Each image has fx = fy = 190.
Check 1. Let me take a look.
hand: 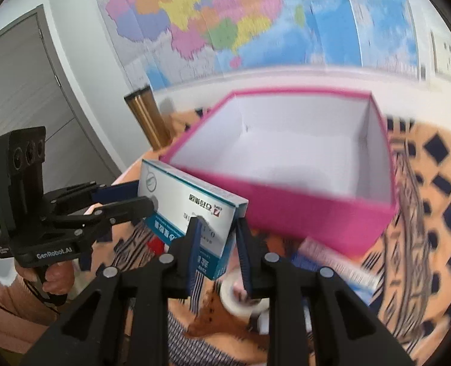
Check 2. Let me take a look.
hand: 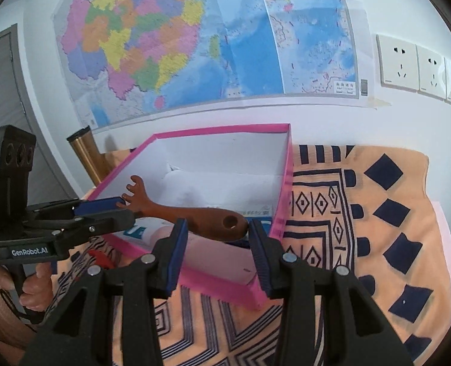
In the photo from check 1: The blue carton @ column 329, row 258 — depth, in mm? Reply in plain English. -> Somewhere near 164 mm.
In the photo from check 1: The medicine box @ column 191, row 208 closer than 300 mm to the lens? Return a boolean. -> true
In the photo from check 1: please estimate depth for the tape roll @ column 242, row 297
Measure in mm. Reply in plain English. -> I'd estimate 176 mm.
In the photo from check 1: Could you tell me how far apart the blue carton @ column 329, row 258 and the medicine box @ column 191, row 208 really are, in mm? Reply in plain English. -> Close to 154 mm.
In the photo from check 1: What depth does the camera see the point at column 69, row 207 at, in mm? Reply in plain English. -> The depth is 139 mm.
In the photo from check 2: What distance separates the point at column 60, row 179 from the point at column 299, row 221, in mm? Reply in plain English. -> Just about 1580 mm.
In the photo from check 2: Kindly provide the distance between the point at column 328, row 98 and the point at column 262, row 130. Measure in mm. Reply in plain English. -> That's roughly 133 mm.
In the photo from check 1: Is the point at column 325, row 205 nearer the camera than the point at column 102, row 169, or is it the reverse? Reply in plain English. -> the point at column 325, row 205
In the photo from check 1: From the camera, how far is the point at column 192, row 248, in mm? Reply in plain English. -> The point at column 192, row 248 sits about 92 mm away.
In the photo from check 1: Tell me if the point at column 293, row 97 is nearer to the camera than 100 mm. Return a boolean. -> false
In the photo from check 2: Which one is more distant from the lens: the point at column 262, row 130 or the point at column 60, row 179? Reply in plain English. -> The farther one is the point at column 60, row 179.
